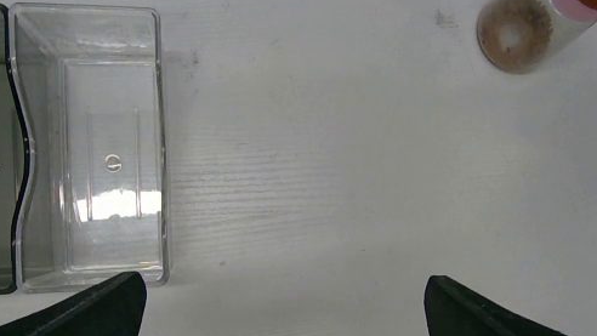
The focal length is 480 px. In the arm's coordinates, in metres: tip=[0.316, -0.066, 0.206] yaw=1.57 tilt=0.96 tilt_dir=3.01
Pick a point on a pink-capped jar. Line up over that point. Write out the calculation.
Pink-capped jar: pixel (562, 4)
Going straight down, the gripper lands at: (247, 271)
Offset right in the image ≈ 0.187 m
Offset up in the image ≈ 0.166 m
Image right, in the arm's axes = (cos(yaw), sin(yaw)) = (cos(1.57), sin(1.57)) = (0.001, 1.000)
Image up, in the arm's axes = (-sin(yaw), cos(yaw)) = (-1.000, 0.001)
Move = offset right * image right + offset up * image up = 0.187 * (0.001, 1.000) + 0.166 * (-1.000, 0.001) = (-0.166, 0.187) m
Goal = tip + move = (0.316, -0.066) + (-0.166, 0.187) = (0.150, 0.121) m
Distance to move = sqrt((-0.166)^2 + 0.187^2) = 0.250 m
Lined up already (within 0.02 m)? 0.250 >= 0.02, so no
